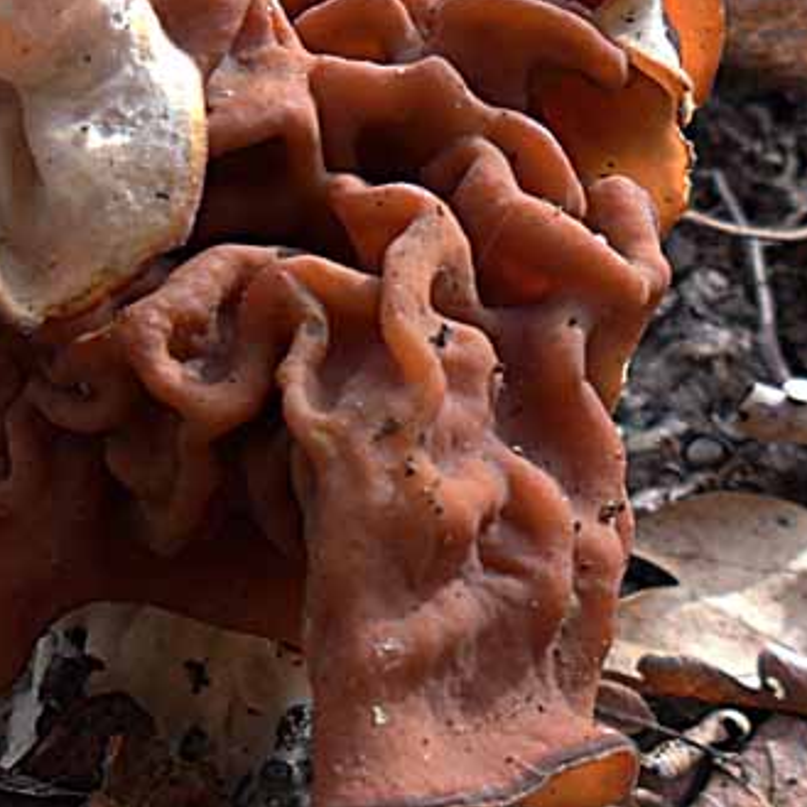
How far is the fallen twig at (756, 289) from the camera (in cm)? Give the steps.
Edges: (725, 173), (783, 382)
Real size ≈ 4.6 cm
Size in pixels = √((783 − 725)² + (382 − 173)²) = 217 px
Focal length ≈ 1720 px
Distance from the camera = focal length × real size ÷ size in pixels = 1720 × 4.6 ÷ 217 = 36.5 cm
